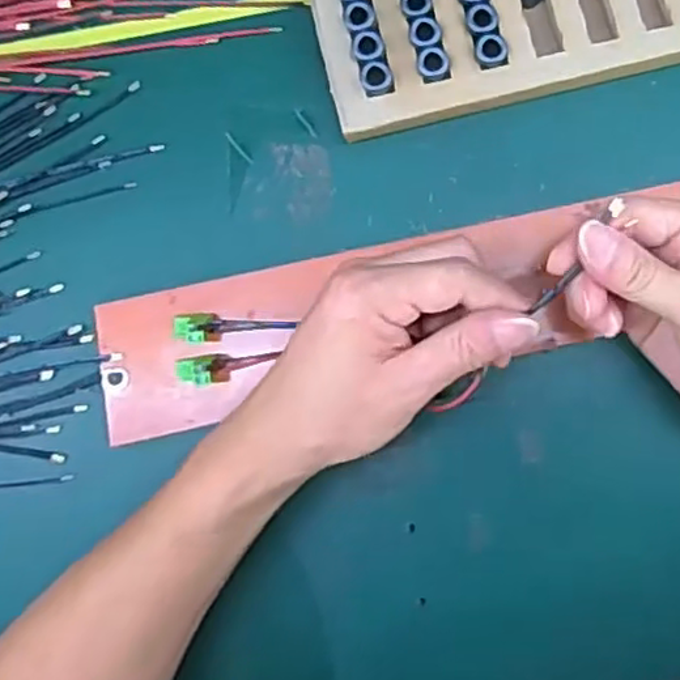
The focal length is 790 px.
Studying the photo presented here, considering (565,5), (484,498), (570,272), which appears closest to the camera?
(570,272)

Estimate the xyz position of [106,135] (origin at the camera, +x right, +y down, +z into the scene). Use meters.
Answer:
(-0.123, -0.115, 0.451)

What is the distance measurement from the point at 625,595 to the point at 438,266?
20.9 centimetres

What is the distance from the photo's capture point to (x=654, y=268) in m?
0.32

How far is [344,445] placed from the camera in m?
0.36

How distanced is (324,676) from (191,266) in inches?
8.39

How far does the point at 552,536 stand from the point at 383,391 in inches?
5.56

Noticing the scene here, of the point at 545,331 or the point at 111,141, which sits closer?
the point at 545,331

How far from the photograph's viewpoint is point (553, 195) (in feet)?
1.36

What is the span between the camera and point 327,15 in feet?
1.34

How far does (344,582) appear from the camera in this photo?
0.43 m

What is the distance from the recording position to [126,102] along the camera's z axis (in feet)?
1.47

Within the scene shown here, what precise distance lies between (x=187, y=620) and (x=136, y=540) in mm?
46

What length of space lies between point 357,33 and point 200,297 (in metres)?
0.16

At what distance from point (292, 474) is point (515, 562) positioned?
140 mm

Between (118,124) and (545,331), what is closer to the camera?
(545,331)

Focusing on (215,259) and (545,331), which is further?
(215,259)

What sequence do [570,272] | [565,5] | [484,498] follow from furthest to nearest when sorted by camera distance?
[484,498] → [565,5] → [570,272]

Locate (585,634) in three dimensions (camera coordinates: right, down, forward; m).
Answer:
(0.128, 0.146, 0.426)

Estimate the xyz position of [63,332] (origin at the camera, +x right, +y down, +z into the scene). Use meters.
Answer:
(-0.136, -0.010, 0.452)

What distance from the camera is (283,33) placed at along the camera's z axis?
437 millimetres

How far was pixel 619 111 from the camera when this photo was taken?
39.4 cm

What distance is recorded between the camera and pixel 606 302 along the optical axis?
0.33 meters
